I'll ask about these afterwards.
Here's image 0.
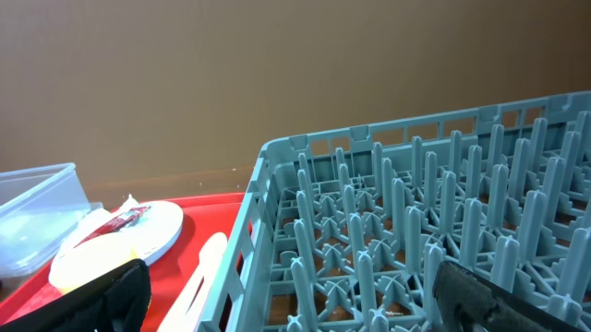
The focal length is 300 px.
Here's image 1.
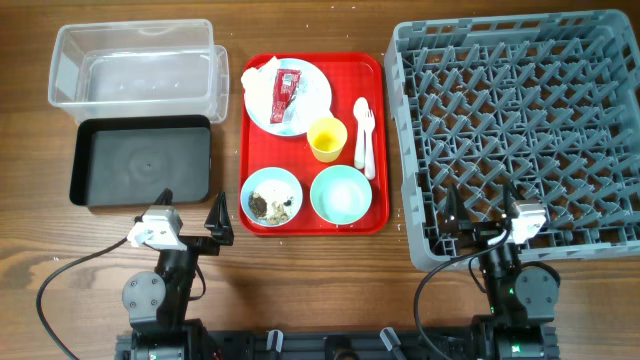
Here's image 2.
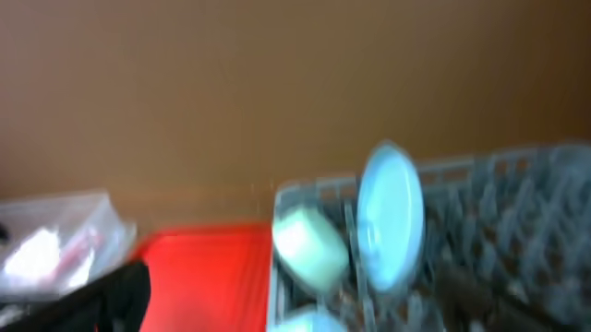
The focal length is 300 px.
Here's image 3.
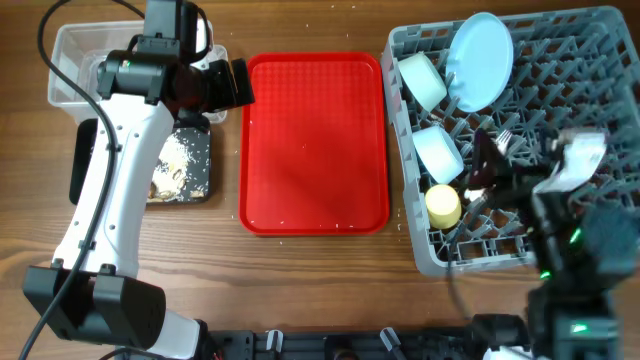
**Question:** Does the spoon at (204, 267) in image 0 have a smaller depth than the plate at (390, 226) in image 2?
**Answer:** yes

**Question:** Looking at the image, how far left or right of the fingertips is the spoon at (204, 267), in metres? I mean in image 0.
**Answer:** left 0.107

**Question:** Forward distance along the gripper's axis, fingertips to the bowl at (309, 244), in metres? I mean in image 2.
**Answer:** 0.227

